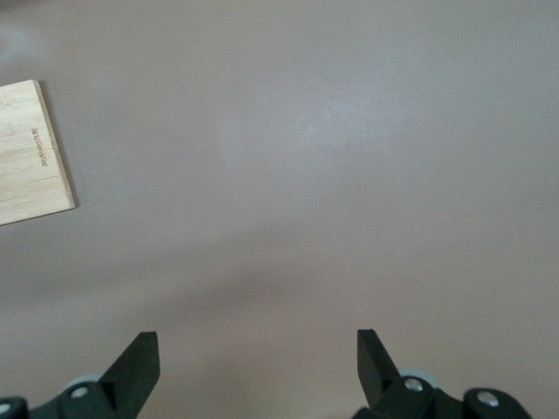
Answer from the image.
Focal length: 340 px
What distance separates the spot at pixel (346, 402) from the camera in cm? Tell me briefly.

67.0 centimeters, roughly.

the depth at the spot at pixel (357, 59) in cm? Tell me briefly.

Close to 59.2 centimeters.

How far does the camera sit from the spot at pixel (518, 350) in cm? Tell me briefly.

Approximately 64.9 centimeters.

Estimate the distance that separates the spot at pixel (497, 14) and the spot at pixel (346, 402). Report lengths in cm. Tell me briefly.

Looks like 76.8 centimeters.

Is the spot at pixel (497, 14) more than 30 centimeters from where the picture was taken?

Yep.

